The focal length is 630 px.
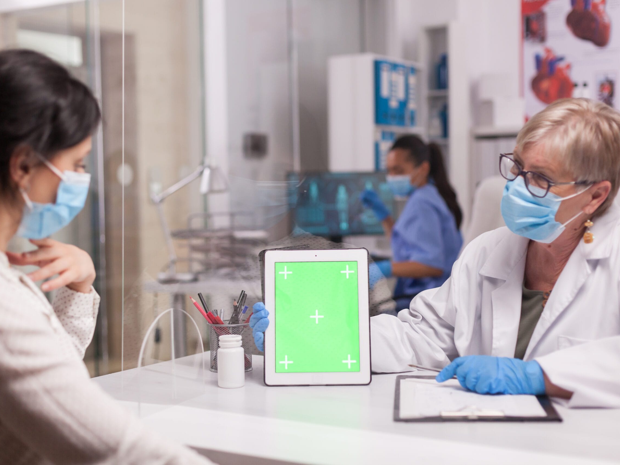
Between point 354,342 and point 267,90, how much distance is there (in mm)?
3040

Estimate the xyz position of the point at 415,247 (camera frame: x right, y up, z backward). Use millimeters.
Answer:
(440, -64, -2656)

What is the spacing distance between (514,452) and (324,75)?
3.85m

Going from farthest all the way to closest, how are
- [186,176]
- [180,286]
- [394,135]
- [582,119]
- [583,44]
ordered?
[394,135]
[186,176]
[583,44]
[180,286]
[582,119]

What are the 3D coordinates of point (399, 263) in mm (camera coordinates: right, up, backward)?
(380, -133, -2690)

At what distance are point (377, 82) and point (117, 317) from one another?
2.22 meters

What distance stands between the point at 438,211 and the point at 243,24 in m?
1.87

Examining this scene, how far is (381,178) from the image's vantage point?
3.43 metres

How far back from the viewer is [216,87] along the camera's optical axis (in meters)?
3.62

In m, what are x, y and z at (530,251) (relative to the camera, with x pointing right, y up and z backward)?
(0.48, -0.04, -1.38)

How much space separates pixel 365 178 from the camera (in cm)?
343

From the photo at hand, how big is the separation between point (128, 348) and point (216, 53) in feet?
8.81

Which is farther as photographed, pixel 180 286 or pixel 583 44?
pixel 583 44

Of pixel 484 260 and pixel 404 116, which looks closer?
pixel 484 260

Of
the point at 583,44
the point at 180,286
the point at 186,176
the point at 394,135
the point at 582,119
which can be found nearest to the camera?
the point at 582,119

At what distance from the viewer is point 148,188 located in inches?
127

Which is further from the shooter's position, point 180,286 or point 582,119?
point 180,286

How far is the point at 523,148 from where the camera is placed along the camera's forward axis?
4.17 ft

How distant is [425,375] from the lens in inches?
48.4

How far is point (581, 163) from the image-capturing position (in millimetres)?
1223

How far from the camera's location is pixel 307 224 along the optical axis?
3.32 metres

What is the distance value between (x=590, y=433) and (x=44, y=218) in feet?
2.80

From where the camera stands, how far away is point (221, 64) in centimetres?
365
